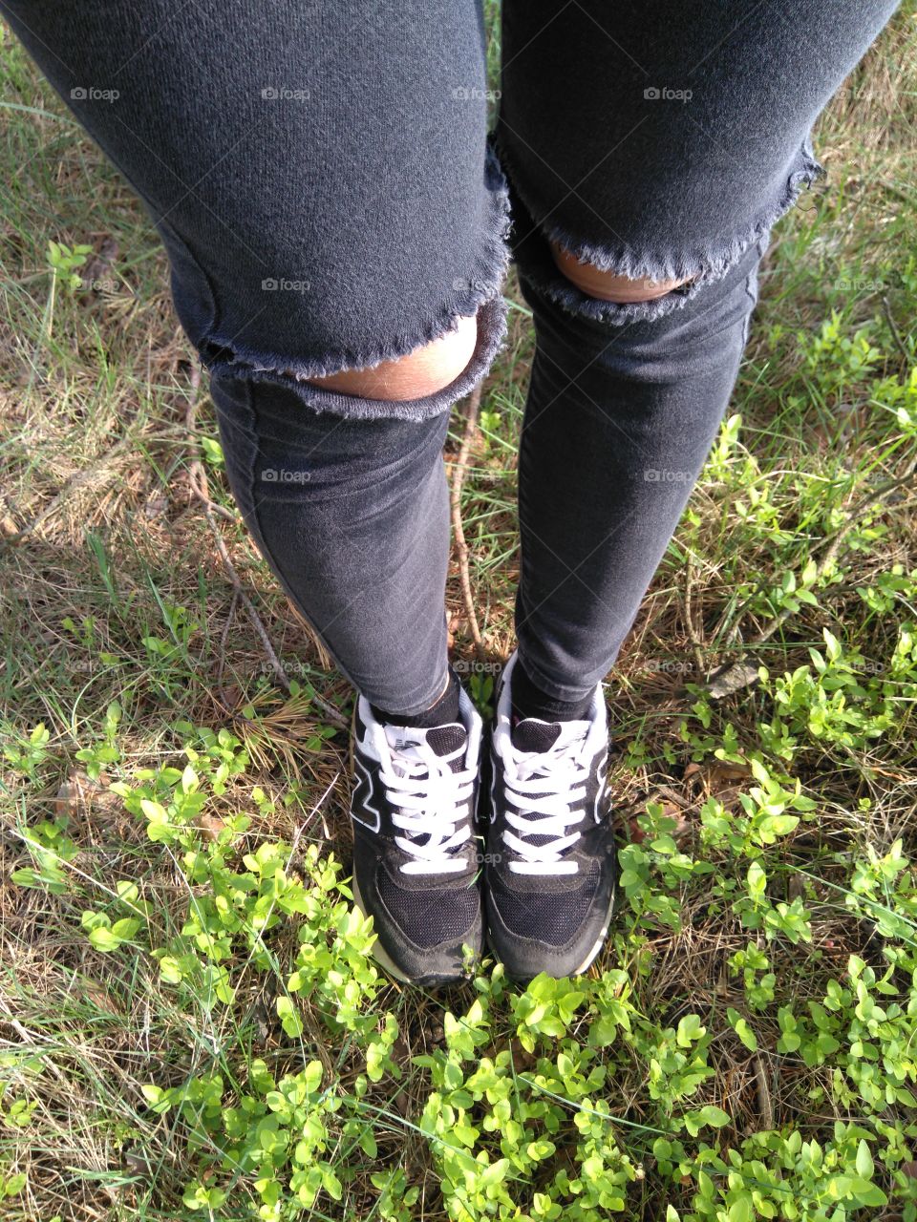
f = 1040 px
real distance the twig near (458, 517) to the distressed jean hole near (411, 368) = 0.43 m
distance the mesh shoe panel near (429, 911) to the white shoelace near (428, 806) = 0.07 m
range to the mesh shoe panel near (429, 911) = 0.71 m
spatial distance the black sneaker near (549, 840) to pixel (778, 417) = 0.47 m
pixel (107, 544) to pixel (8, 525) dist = 0.10 m
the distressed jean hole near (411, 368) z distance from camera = 0.47 m
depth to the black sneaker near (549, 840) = 0.73 m
